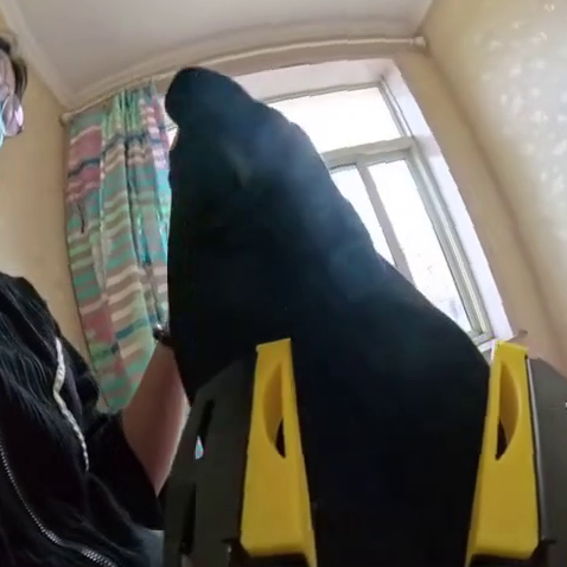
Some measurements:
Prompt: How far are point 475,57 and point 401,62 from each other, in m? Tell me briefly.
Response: The 3D distance between point 475,57 and point 401,62 comes to 0.54 m.

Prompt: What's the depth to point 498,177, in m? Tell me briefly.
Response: Point 498,177 appears at a camera distance of 1.81 m.

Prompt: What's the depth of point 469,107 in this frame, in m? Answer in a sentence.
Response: Relative to the camera, point 469,107 sits at a depth of 1.88 m.

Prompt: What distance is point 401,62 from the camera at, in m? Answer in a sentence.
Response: Relative to the camera, point 401,62 sits at a depth of 2.05 m.

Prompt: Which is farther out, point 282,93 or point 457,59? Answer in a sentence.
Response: Ranking point 282,93 and point 457,59 by depth, the farther comes out as point 282,93.

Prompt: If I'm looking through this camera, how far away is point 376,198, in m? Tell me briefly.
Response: The depth at point 376,198 is 2.06 m.

